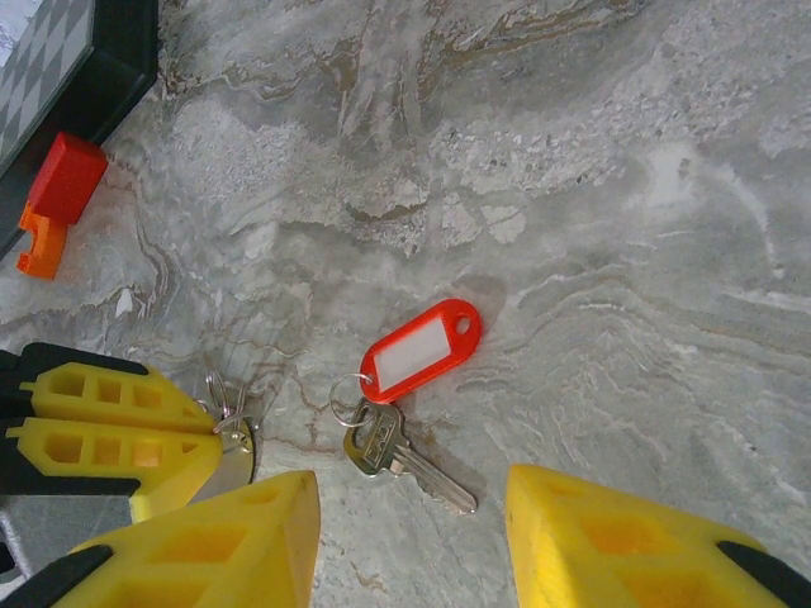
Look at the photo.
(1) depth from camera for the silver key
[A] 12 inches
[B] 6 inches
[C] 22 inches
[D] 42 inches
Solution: [B]
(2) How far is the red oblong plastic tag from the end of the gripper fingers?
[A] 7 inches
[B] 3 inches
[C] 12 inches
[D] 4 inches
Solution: [B]
